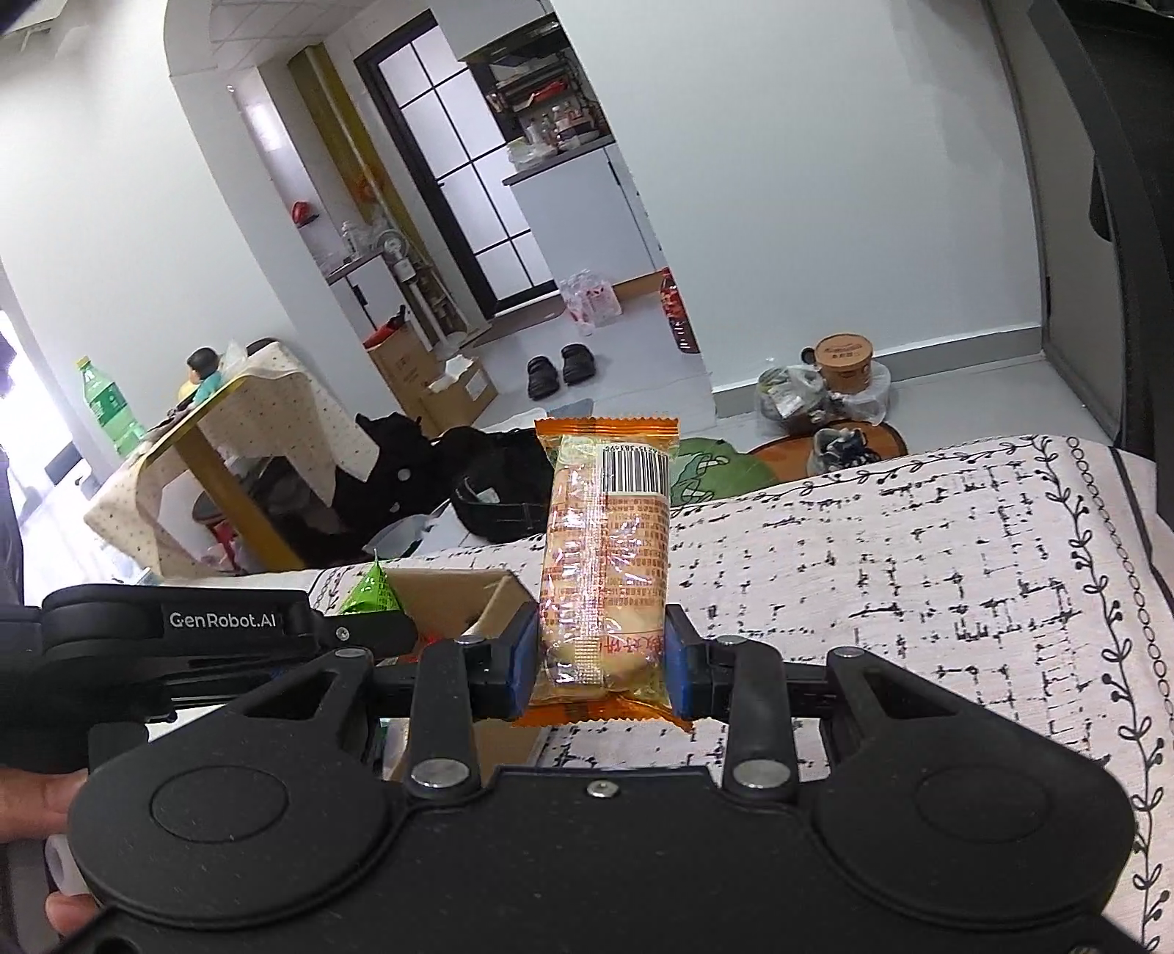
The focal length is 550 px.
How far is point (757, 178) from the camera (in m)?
1.01
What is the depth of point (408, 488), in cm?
147.8
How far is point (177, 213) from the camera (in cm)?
118.7
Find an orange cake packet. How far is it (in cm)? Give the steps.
Pixel: (606, 558)
Edge pixels: (541, 569), (667, 573)
Apparent span = √((667 - 541)² + (573 - 569)²) = 126 px
Actual span ≈ 3.1 cm
Distance from the camera = focal length × actual span / apparent span = 550 × 3.1 / 126 = 13.5 cm
